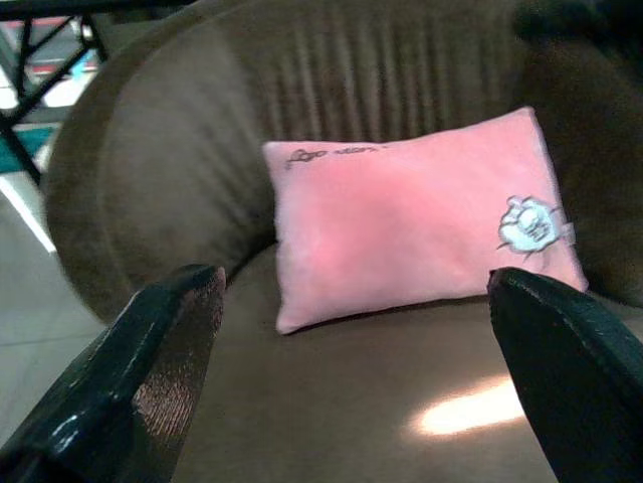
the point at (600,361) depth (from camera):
6.4 centimetres
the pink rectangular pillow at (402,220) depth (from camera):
49.1 centimetres
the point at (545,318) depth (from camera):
7.9 centimetres
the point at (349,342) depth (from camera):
50.3 centimetres
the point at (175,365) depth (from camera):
7.2 centimetres
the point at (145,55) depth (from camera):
51.6 centimetres
